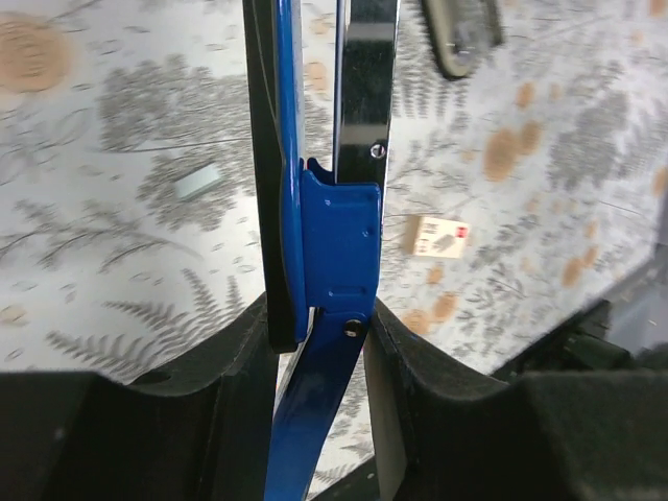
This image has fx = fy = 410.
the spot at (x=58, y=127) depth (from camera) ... 0.182 m.
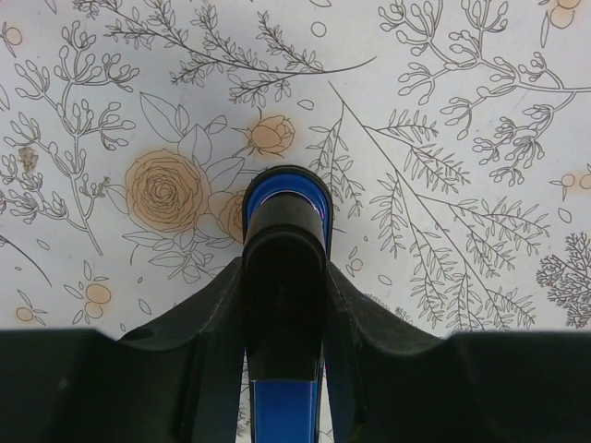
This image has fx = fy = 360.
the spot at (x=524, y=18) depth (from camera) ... 0.148 m.
